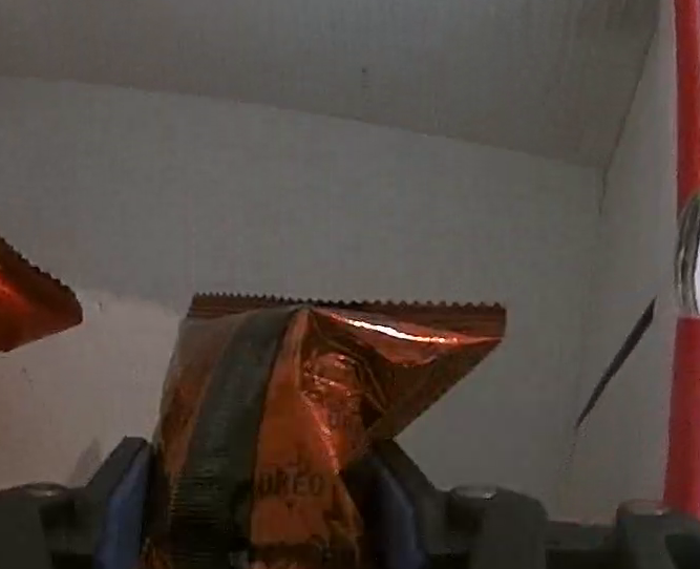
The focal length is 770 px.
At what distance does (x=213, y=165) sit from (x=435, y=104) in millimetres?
83

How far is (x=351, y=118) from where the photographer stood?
28.5 cm

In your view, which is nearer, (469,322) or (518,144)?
(469,322)

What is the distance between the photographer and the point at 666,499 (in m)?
0.12

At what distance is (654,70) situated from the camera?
0.20 meters

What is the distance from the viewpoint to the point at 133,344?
247mm

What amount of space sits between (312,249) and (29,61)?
0.481ft

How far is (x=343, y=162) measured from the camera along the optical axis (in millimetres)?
279

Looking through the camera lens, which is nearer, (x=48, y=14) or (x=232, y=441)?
(x=232, y=441)

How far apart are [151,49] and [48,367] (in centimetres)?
12.4

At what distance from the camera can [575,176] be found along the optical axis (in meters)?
0.27

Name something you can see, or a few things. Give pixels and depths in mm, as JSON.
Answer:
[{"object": "copper-brown foil packet", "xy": [299, 422], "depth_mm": 124}]

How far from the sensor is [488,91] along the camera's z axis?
0.26m

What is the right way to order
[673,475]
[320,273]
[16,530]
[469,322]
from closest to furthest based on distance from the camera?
[16,530], [673,475], [469,322], [320,273]

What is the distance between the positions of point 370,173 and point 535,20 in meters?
0.08

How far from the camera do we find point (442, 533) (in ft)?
0.32

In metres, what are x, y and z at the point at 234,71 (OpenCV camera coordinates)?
(-0.042, -0.078, 0.279)

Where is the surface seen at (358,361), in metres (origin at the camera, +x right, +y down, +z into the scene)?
(0.002, 0.014, 0.138)
